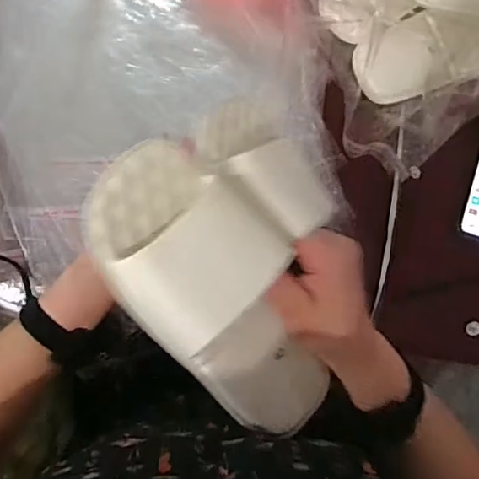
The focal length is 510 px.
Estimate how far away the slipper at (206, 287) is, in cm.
34.5
